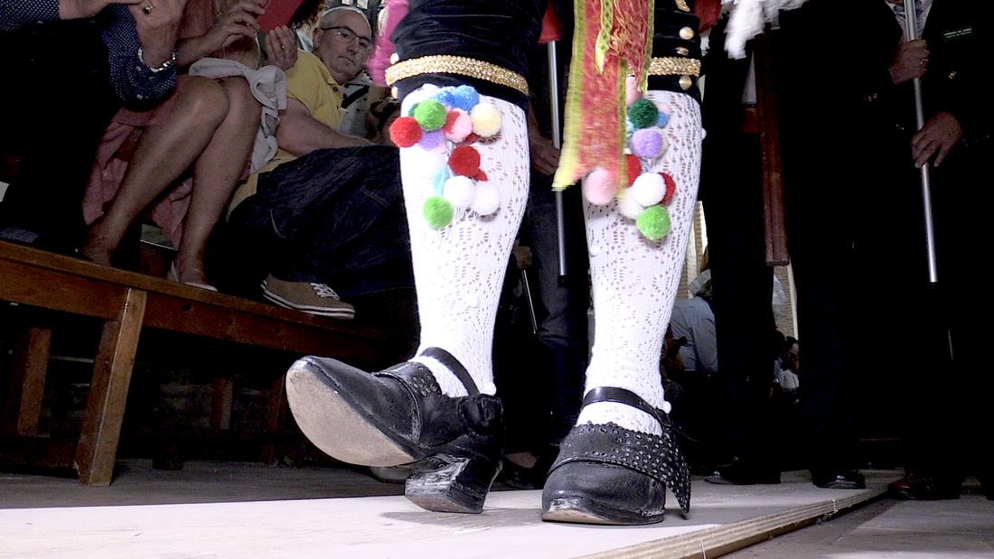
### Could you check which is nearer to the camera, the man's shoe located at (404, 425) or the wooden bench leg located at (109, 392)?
The man's shoe is closer.

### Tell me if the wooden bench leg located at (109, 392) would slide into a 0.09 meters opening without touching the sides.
yes

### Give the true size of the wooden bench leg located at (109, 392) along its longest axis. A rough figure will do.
It's 0.4 meters long.

